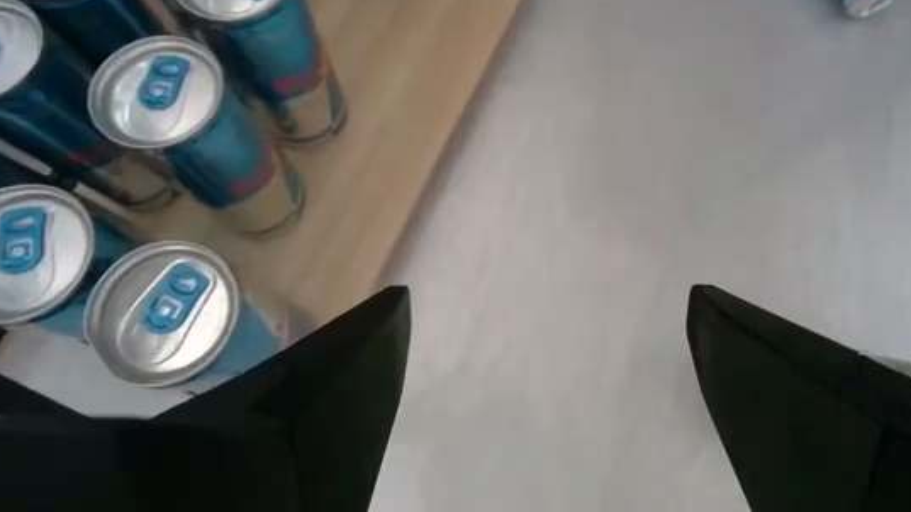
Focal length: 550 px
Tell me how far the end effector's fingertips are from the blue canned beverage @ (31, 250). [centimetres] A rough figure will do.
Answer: 19
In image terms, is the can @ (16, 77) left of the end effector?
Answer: Yes
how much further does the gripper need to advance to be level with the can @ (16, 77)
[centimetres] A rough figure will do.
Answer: 12
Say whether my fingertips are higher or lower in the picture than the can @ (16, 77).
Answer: Lower
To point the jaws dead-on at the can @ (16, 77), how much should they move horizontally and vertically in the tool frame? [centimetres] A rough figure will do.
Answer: left: 20, up: 3
